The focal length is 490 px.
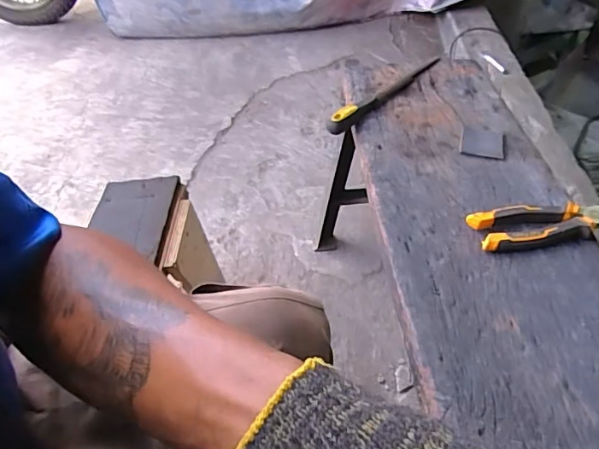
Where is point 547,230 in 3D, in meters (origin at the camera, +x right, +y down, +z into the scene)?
(0.283, 0.006, 0.556)

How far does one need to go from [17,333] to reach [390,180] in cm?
48.5

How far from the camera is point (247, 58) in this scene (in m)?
1.78

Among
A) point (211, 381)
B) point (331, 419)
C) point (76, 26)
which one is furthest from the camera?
point (76, 26)

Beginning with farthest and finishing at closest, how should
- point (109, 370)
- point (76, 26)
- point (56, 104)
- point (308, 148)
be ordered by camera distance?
point (76, 26) → point (56, 104) → point (308, 148) → point (109, 370)

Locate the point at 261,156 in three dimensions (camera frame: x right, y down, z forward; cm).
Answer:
(-10.7, -19.3, 138.1)

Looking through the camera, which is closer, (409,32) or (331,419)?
(331,419)

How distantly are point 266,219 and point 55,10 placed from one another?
1506 mm

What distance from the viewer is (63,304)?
26.3cm

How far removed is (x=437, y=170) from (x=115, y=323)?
526 mm

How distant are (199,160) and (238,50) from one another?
0.66 m

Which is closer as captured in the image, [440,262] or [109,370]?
[109,370]

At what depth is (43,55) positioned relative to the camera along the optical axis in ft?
6.17

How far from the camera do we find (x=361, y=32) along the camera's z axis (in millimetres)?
1897

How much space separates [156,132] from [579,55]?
181.5cm

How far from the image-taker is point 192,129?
1472 millimetres

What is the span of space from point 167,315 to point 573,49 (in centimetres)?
234.8

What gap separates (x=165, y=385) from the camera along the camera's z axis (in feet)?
0.74

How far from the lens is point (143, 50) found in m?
1.85

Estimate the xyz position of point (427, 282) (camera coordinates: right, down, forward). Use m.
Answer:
(0.143, 0.064, 0.543)

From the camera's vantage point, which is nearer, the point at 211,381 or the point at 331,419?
the point at 331,419

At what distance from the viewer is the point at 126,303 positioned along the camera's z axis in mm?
256

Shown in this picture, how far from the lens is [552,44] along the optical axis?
2059mm
